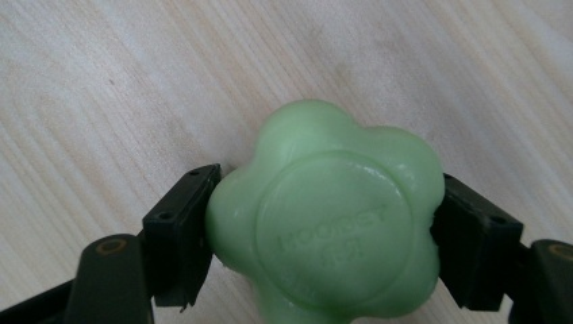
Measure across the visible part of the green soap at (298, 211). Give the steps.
Actual size: about 5.6 cm
Edge pixels: (207, 211), (433, 211)
Apparent size = 433 - 207 = 226 px
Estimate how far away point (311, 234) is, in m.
0.065
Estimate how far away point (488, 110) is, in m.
0.105
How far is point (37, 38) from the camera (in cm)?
9.9
